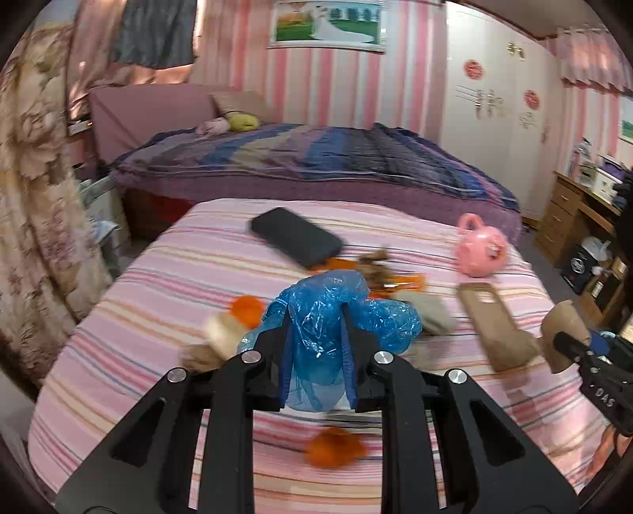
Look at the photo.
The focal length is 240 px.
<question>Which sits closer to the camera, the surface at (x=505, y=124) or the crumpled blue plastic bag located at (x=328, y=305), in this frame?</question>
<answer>The crumpled blue plastic bag located at (x=328, y=305)</answer>
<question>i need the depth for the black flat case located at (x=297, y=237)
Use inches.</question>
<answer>14.5 in</answer>
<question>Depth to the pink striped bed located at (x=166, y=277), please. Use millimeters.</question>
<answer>286 mm</answer>
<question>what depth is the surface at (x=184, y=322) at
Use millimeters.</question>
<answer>233 mm</answer>
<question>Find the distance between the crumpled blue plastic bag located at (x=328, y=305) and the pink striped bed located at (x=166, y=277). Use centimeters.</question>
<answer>26.5 cm</answer>
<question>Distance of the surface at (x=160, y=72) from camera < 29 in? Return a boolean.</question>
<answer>False</answer>
